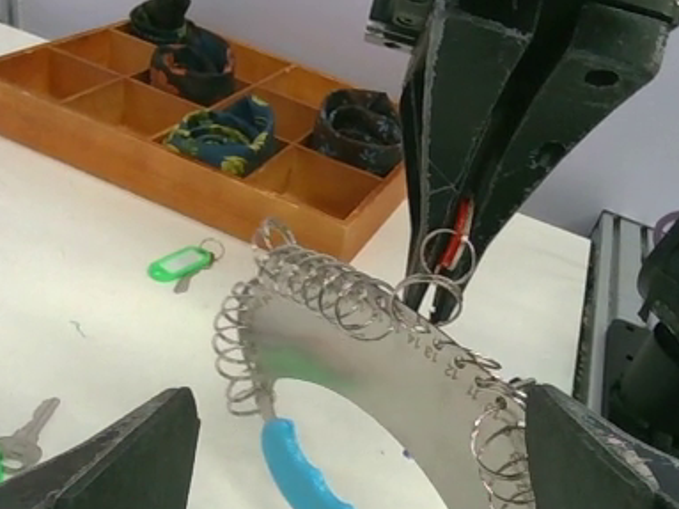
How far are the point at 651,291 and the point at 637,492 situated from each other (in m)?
0.358

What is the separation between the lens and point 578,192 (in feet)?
2.384

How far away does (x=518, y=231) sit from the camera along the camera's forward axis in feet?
2.168

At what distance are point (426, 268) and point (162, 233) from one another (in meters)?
0.350

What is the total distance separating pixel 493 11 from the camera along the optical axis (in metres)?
0.155

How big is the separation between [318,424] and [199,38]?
0.422 meters

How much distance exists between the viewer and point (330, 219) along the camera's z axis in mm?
504

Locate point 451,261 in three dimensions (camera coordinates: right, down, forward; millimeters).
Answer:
(35, 2, 216)

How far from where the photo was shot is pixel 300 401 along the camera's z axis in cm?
41.6

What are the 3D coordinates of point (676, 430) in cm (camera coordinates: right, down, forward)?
(21.6, 11.2, 42.6)

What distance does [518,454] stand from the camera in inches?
7.61

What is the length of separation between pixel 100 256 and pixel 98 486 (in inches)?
16.62

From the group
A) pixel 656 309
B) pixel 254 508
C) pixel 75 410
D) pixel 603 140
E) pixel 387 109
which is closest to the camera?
pixel 254 508

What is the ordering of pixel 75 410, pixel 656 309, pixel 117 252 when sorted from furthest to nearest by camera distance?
pixel 117 252 > pixel 656 309 > pixel 75 410

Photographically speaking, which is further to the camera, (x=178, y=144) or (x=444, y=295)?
(x=178, y=144)

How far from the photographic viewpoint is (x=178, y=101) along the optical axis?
0.611 meters

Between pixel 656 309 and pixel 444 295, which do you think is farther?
pixel 656 309

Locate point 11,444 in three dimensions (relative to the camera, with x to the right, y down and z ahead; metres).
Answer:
(-0.165, 0.096, 0.347)

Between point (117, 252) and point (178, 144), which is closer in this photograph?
point (117, 252)

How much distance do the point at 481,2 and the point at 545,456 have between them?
98 mm

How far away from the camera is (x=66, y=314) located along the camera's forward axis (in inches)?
17.23

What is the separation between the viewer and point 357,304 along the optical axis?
0.229 m

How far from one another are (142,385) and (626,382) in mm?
313
